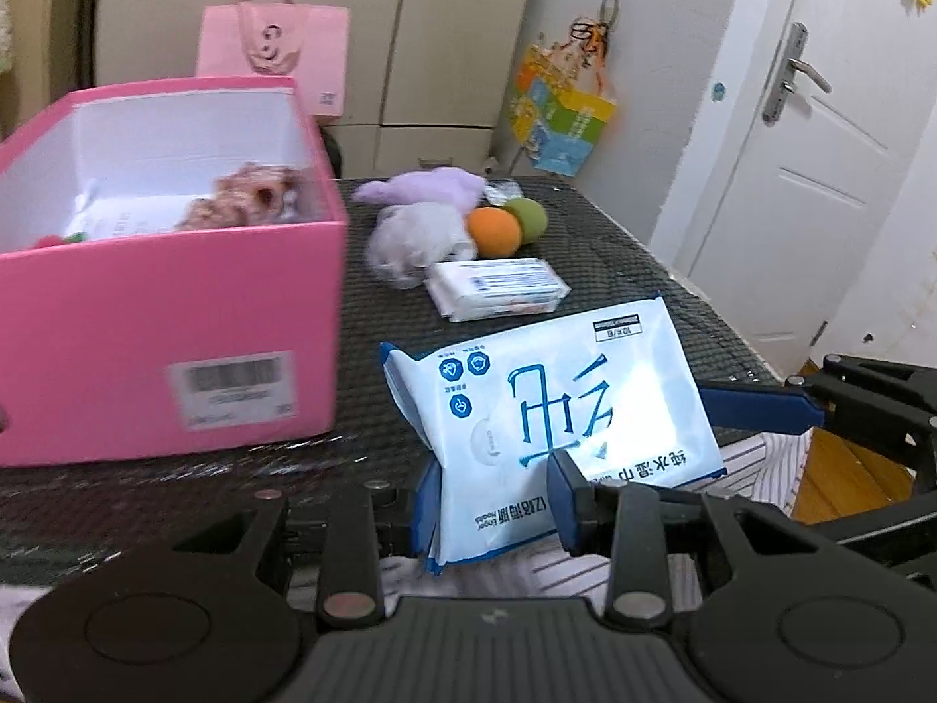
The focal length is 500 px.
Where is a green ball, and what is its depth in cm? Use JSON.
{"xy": [527, 219], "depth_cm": 39.3}
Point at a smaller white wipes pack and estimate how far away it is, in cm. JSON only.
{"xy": [499, 286], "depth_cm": 32.1}
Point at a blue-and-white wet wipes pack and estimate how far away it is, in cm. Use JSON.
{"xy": [551, 401], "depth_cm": 16.9}
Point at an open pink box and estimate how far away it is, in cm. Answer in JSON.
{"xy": [152, 308], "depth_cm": 14.0}
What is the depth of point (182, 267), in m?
0.137
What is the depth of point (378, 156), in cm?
119.7
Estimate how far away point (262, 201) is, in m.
0.281
